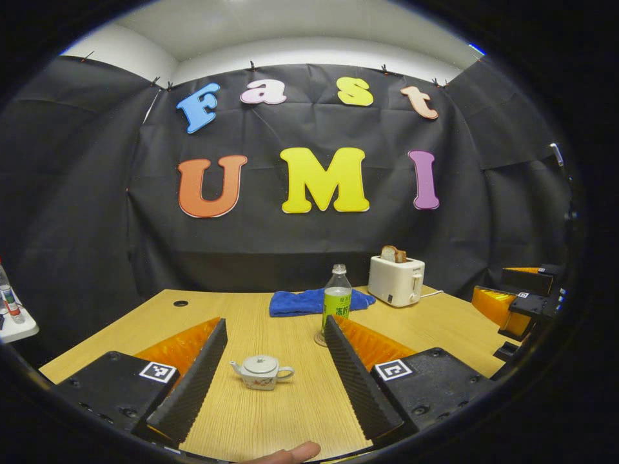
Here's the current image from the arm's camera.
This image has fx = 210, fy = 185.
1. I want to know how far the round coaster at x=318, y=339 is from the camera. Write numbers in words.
forty-two centimetres
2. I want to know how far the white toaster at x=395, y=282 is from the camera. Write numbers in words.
fifty-seven centimetres
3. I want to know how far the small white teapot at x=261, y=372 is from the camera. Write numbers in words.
twenty-two centimetres
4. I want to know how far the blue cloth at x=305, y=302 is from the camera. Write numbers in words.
sixty centimetres
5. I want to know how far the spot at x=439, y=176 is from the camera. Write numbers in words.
seventy-eight centimetres
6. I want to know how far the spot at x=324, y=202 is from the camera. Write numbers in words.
seventy-seven centimetres
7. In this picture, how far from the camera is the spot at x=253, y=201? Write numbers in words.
seventy-five centimetres
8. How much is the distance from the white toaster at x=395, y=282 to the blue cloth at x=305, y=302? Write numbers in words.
twenty-eight centimetres
